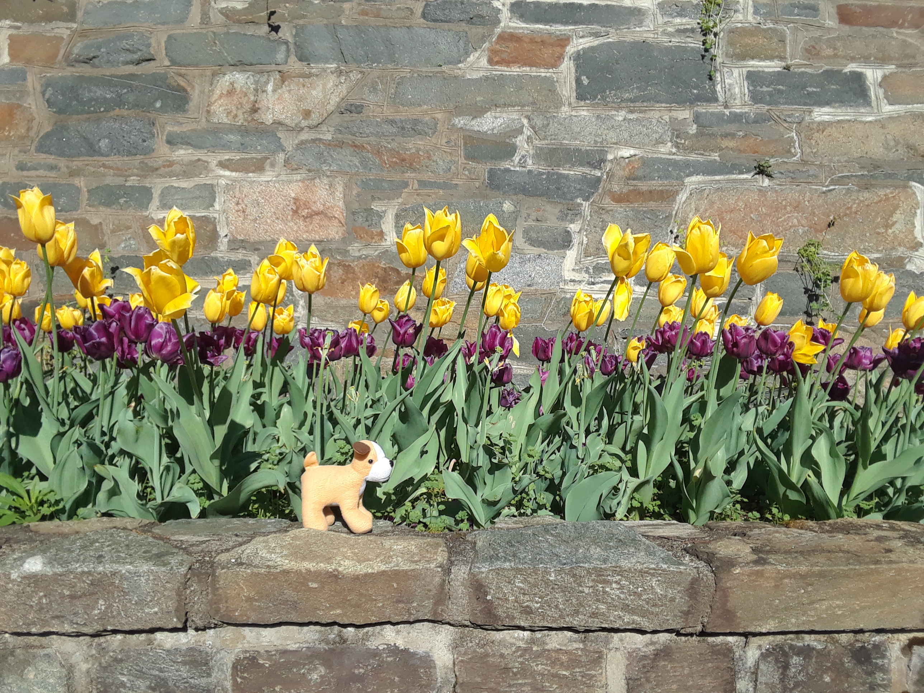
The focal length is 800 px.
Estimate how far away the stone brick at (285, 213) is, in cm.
233.0
